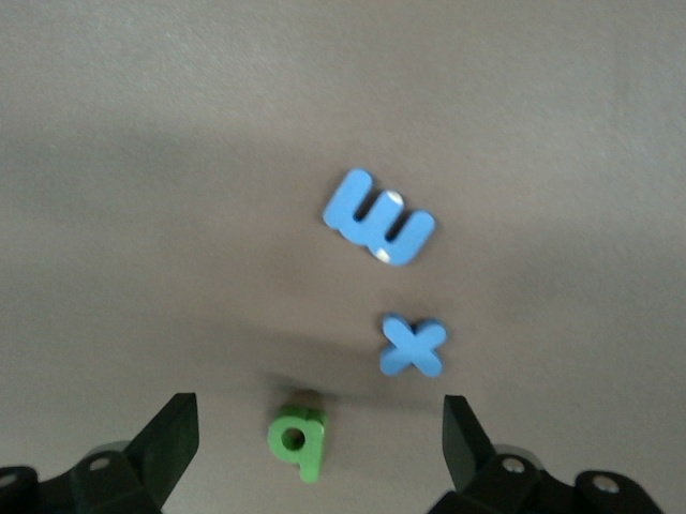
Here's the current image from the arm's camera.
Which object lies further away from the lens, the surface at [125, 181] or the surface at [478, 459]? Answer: surface at [125, 181]
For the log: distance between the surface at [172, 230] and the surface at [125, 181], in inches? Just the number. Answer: 1.0
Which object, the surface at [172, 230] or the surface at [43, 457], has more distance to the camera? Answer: surface at [43, 457]
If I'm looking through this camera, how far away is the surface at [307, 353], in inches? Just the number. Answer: 6.9
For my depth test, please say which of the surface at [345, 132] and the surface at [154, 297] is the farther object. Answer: surface at [154, 297]
